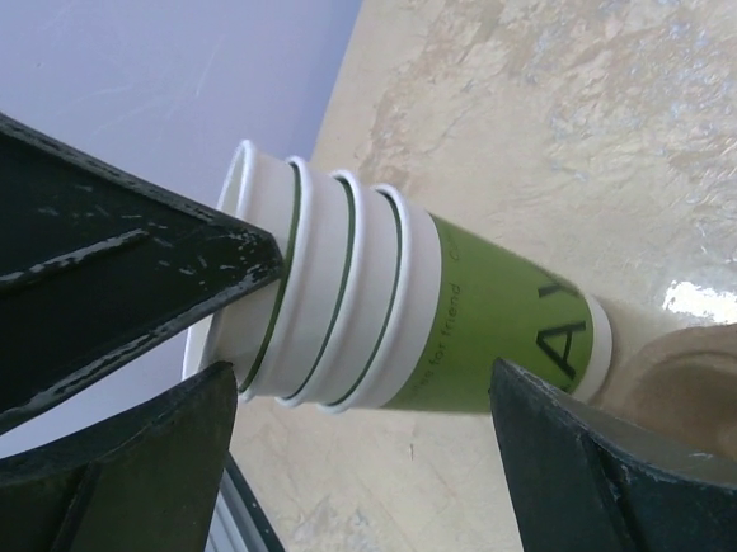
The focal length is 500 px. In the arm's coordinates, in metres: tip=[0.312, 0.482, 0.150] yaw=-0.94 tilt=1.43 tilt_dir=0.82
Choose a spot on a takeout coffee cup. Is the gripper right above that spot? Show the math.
Takeout coffee cup: at (496, 330)
Where the gripper would land: (361, 372)
Offset right in the picture ≈ 0.014 m
Offset up in the picture ≈ 0.021 m
Picture right, in the arm's axes = (cos(yaw), sin(yaw)) = (cos(-0.94), sin(-0.94)) = (0.590, -0.808)
Picture up, in the arm's axes = (-sin(yaw), cos(yaw)) = (0.808, 0.590)
Move = offset right × picture right + offset up × picture up = 0.014 × (0.590, -0.808) + 0.021 × (0.808, 0.590) = (0.025, 0.001) m
Goal = tip + move = (0.312, 0.482) + (0.025, 0.001) = (0.337, 0.483) m
Length of the move = √(0.025² + 0.001²) = 0.025 m
Lined up (within 0.02 m)? 0.025 ≥ 0.02, so no
